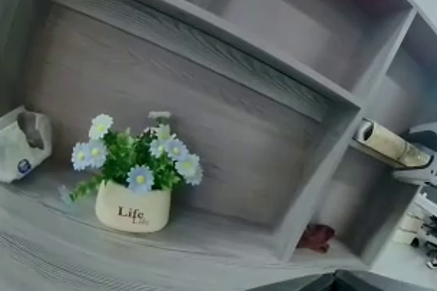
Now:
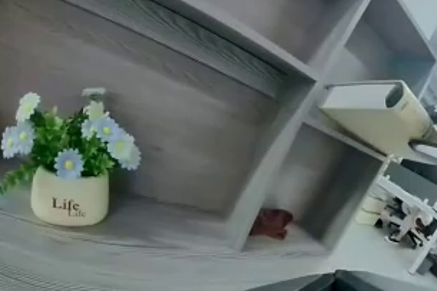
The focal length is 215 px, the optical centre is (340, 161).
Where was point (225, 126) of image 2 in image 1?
[276, 148]
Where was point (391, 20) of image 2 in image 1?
[427, 47]
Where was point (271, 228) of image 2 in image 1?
[314, 242]
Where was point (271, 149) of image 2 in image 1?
[319, 169]
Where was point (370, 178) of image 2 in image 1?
[408, 197]
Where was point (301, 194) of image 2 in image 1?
[344, 211]
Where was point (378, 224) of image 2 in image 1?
[415, 243]
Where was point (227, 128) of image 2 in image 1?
[277, 149]
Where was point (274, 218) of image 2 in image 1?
[317, 233]
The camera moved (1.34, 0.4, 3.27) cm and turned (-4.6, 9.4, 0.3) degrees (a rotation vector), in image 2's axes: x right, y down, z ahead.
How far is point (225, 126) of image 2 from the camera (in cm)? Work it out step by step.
Same point in image 1: (276, 148)
Lens distortion: too large to triangulate
Depth by eye ~ 39.0 cm
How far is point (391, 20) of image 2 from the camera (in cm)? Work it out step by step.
Same point in image 1: (427, 47)
Lens distortion: too large to triangulate
Depth by eye ~ 41.2 cm
